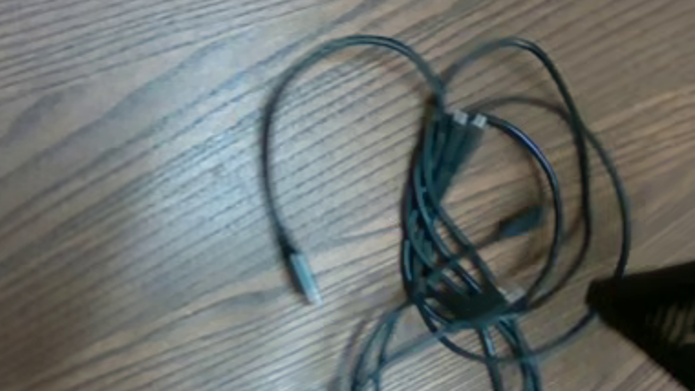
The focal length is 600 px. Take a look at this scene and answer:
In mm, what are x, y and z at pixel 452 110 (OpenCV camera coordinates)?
(63, -50, 358)

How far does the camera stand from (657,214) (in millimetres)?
406

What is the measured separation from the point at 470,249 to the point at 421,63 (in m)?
0.114

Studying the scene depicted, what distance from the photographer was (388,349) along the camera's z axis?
344 mm

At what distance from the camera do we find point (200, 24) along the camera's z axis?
1.039ft

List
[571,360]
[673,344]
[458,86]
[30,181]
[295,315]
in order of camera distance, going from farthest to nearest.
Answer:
1. [571,360]
2. [458,86]
3. [295,315]
4. [30,181]
5. [673,344]

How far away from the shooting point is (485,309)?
36.2 cm

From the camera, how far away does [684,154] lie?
41.3cm

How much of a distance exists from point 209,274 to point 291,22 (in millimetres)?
142

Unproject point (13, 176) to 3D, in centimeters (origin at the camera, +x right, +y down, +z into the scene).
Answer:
(-15.6, -0.8, 29.0)

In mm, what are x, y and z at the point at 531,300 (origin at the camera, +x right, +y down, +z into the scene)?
(119, 68, 374)

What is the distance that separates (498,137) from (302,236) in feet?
0.450

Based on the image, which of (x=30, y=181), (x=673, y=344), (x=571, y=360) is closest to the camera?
(x=673, y=344)

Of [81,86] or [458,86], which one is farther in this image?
[458,86]

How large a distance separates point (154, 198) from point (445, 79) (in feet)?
0.584

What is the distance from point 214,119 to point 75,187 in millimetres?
75

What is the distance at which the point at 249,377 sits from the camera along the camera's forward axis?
1.048ft

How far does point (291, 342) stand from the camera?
327mm

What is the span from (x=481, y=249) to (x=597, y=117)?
12.2cm

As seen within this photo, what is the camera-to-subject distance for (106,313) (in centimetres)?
29.9

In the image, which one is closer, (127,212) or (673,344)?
(673,344)

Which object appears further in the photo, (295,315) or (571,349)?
(571,349)

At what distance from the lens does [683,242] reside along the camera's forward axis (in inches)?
16.25
